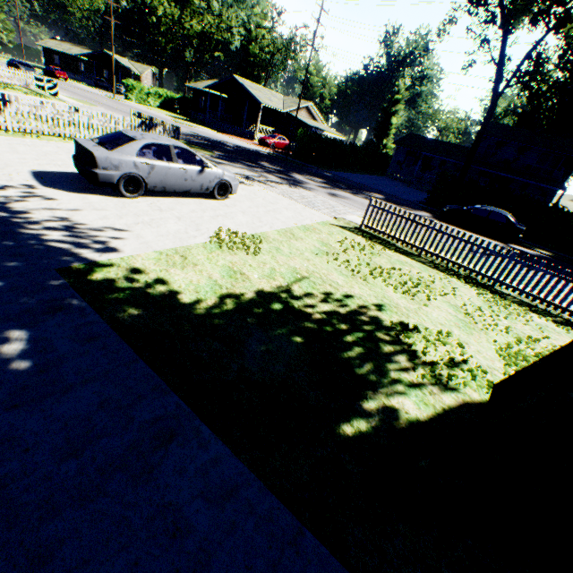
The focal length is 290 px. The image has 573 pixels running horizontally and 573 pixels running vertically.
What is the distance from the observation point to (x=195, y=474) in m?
2.58

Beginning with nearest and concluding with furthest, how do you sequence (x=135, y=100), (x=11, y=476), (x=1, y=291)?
(x=11, y=476) < (x=1, y=291) < (x=135, y=100)

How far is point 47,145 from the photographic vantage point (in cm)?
1089

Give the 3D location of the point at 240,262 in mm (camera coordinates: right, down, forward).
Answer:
(-1039, -535, 6457)

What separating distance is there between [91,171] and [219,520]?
827cm

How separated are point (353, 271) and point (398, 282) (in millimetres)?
1265

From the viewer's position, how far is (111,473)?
2434 mm

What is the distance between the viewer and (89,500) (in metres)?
2.25

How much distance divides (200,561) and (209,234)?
6456 mm

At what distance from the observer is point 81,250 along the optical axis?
17.3 feet

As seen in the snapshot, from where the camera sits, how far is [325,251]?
8523 mm

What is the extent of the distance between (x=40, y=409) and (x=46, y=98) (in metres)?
30.6

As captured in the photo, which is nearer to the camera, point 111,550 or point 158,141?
point 111,550

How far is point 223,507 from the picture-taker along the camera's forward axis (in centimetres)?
243

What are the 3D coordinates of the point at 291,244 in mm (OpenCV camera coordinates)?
(142, -1200, 8258)

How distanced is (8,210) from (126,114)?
28.4 m

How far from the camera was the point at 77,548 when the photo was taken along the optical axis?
6.58 feet

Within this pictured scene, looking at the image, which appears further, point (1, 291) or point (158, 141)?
point (158, 141)

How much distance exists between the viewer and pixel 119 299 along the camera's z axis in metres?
4.36

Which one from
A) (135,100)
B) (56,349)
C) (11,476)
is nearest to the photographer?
(11,476)

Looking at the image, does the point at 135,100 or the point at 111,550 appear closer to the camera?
the point at 111,550

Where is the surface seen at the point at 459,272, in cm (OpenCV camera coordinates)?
(582, -47, 962)

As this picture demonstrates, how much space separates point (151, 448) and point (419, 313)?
19.1 ft
